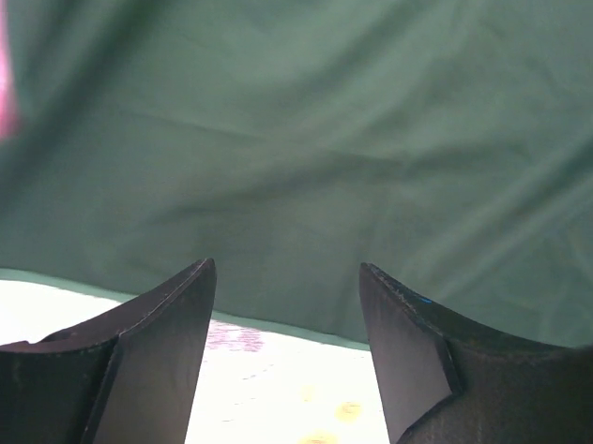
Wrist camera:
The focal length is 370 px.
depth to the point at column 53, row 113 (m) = 0.189
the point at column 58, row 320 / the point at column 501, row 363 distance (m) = 0.260
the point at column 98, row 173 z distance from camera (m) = 0.202
